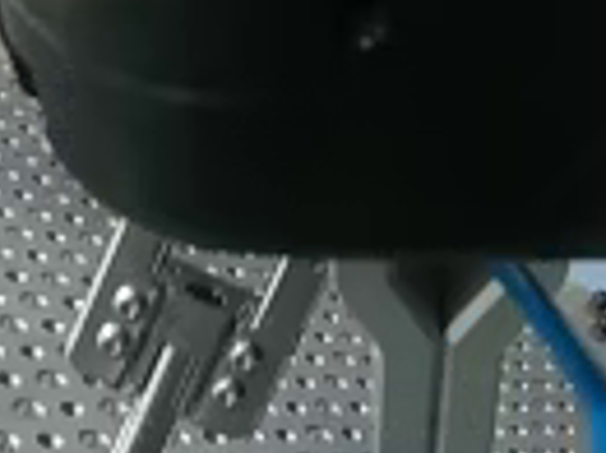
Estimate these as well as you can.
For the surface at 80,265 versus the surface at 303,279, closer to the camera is the surface at 303,279.
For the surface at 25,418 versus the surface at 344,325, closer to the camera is the surface at 25,418.
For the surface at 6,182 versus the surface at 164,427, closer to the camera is the surface at 164,427.
